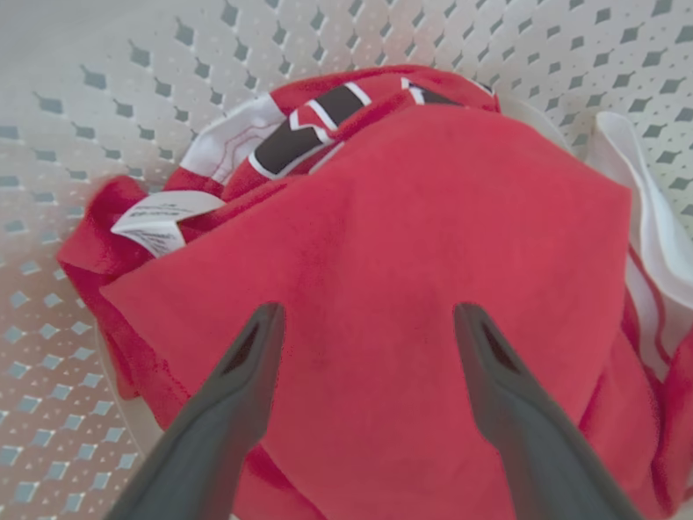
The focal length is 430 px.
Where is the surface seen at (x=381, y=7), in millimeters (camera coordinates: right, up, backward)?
(12, 87, -147)

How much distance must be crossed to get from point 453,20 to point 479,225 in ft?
0.299

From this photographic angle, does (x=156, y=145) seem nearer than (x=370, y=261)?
No

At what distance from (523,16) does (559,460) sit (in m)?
0.152

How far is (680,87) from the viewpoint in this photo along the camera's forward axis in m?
0.128

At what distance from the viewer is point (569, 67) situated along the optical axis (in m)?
0.156

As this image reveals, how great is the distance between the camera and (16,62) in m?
0.103

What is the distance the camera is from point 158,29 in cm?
11.7

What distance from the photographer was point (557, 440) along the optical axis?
0.062m

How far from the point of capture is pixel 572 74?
0.514 feet

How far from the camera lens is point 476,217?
0.389 feet

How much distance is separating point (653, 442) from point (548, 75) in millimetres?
139

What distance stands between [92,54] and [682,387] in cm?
20.3

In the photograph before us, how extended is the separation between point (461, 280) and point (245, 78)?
0.104 metres

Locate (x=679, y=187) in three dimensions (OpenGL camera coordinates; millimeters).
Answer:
(119, 26, -144)

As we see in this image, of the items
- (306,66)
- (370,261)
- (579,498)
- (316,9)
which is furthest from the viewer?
(306,66)

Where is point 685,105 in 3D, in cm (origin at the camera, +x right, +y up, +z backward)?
(11.0, 5.0, -13.0)

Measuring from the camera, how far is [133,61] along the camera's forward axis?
12.3cm

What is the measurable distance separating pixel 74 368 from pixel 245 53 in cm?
14.6

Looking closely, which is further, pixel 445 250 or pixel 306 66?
pixel 306 66

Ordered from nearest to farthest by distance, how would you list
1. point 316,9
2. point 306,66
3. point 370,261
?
1. point 370,261
2. point 316,9
3. point 306,66

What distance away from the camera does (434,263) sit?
0.382ft

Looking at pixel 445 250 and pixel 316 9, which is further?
pixel 316 9
